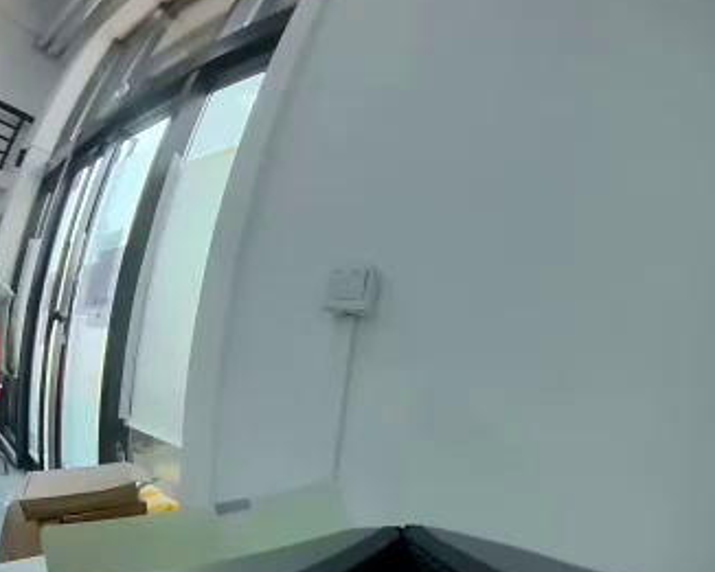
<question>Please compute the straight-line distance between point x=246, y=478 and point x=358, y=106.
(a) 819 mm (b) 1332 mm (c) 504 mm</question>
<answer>(a) 819 mm</answer>
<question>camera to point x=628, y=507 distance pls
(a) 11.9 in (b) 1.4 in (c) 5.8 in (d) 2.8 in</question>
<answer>(a) 11.9 in</answer>
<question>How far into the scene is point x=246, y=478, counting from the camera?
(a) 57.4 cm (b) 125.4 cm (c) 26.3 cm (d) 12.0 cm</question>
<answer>(a) 57.4 cm</answer>
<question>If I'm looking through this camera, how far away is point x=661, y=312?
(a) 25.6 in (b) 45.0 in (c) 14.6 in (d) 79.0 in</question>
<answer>(c) 14.6 in</answer>
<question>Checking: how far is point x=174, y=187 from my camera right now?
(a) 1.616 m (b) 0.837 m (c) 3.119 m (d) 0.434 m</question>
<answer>(a) 1.616 m</answer>
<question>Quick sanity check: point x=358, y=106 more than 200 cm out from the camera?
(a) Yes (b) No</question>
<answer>(b) No</answer>
